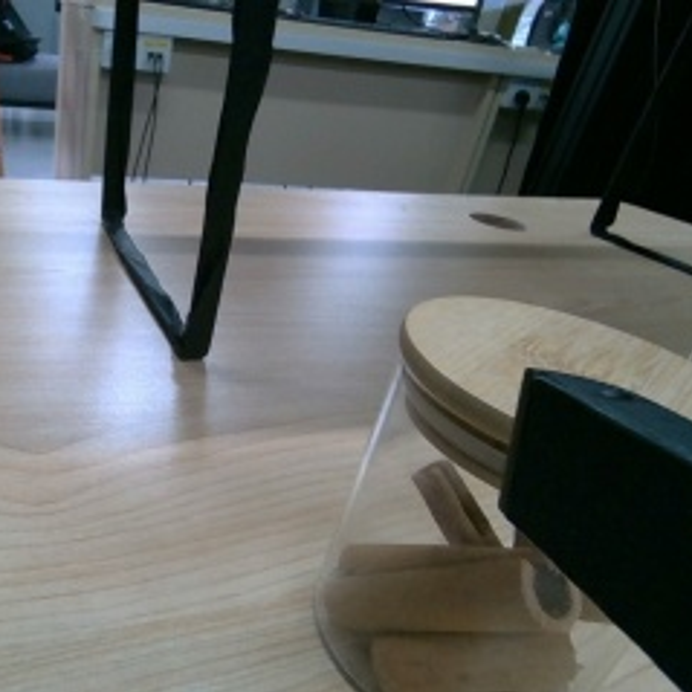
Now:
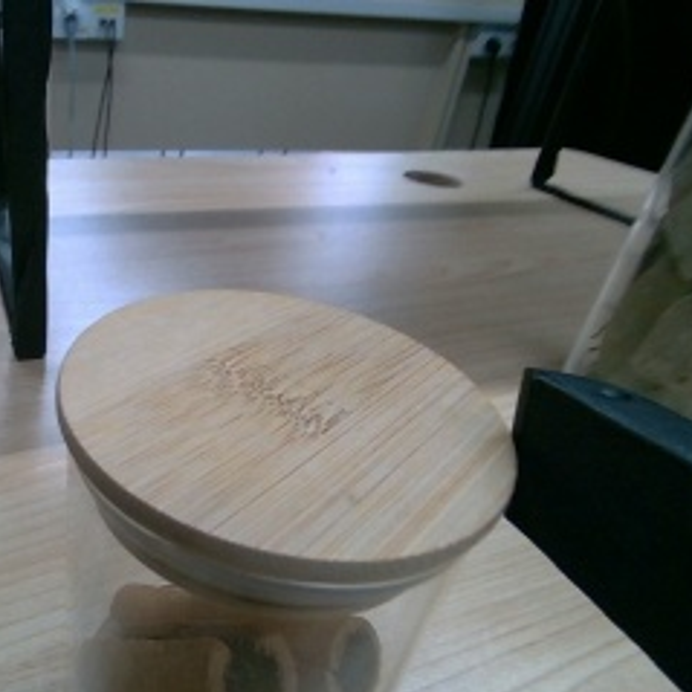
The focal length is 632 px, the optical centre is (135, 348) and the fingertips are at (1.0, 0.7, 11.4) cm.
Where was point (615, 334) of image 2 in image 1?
out of view
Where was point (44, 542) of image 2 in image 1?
[260, 510]
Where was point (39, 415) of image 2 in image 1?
[214, 407]
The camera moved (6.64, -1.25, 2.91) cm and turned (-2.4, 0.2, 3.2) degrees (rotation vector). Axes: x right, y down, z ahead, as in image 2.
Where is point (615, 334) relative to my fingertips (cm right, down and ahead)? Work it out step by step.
Match in image 1: out of view, so can't triangulate
Estimated depth ≈ 27.0 cm
Right of the camera ≈ 20.8 cm
Down from the camera ≈ -0.6 cm
From the fingertips = (right, down, depth) - fingertips = (20.8, -0.6, 27.0) - (1.0, 0.7, 11.4) = (19.8, -1.3, 15.6) cm
Would the fingertips close on that exact spot? no
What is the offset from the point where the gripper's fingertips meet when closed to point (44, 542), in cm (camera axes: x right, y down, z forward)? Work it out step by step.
Match in image 1: (260, 510)
Lens distortion: small
Corrected for the turn = (260, 510) rotated by (2.4, -0.2, -3.2) degrees = (265, 475)
Disparity in x = 265 - 44 = 221 px
Pixels from centre = 265 - 135 = 130 px
Depth = (focal length · move right - pixels from centre · move ahead) / disparity = (632 · 6.64 - 130 · 2.91) / 221 = (4196.48 - 378.3) / 221 = 3818.18 / 221 = 17.3 cm
Right of the camera = (x - centre x) · depth / focal length = (44 - 135) · 17.3 / 632 = -2.5 cm
Down from the camera = (y - centre y) · depth / focal length = (542 - 348) · 17.3 / 632 = 5.3 cm
From the fingertips = (right, down, depth) - fingertips = (-2.5, 5.3, 17.3) - (1.0, 0.7, 11.4) = (-3.5, 4.6, 5.9) cm
Would the fingertips close on that exact spot? no
